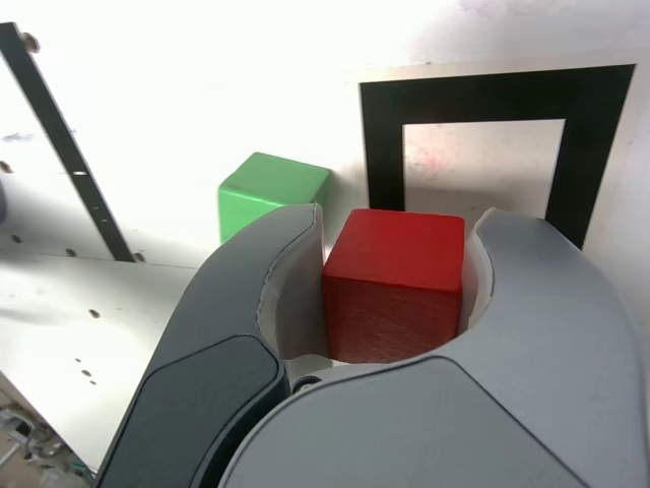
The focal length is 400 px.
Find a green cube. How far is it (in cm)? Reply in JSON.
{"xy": [272, 190], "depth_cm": 17.1}
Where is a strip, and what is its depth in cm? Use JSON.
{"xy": [63, 142], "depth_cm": 23.3}
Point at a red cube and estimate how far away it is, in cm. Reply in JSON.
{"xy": [396, 280], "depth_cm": 10.9}
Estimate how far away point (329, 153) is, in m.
0.19
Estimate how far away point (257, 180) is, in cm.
17.7
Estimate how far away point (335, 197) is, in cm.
20.2
